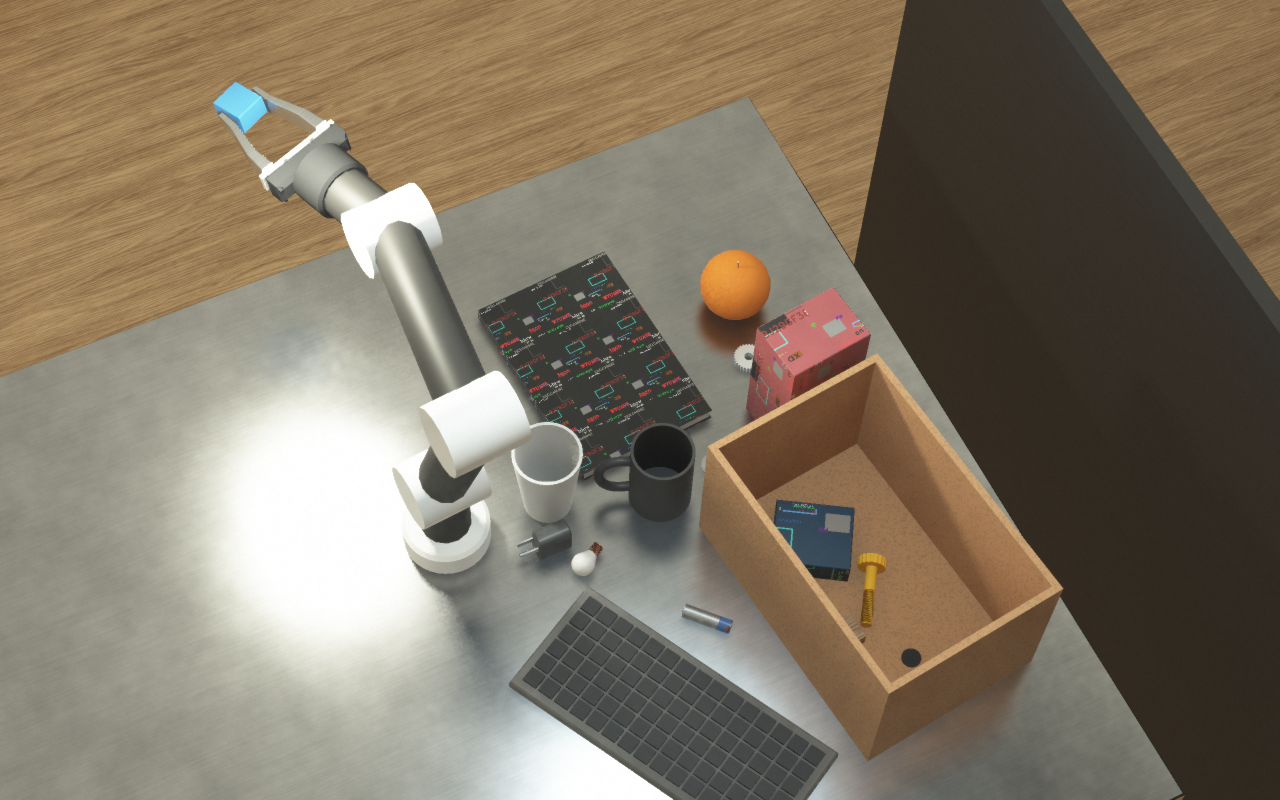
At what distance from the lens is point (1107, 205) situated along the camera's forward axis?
2.366 m

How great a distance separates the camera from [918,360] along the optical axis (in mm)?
3026

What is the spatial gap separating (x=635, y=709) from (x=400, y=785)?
0.237m

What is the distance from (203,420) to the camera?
2.399m

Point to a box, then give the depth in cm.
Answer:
(818, 536), 231.7 cm

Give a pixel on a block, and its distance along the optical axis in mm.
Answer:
(241,106), 2292 mm

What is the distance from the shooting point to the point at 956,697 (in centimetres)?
223.3

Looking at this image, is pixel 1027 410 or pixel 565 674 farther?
pixel 1027 410

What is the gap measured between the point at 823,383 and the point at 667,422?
0.216m

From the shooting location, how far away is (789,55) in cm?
382.4

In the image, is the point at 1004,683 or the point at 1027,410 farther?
the point at 1027,410

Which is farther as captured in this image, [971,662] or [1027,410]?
[1027,410]

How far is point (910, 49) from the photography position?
8.780 feet

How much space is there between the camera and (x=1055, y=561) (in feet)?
9.352

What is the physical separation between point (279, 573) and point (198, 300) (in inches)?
52.04

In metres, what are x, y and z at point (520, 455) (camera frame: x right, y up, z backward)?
(-0.120, -0.056, -2.302)

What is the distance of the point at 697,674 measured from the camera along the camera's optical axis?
2254mm

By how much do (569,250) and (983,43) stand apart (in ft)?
1.648

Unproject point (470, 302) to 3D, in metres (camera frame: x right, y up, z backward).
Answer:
(-0.183, 0.105, -2.480)
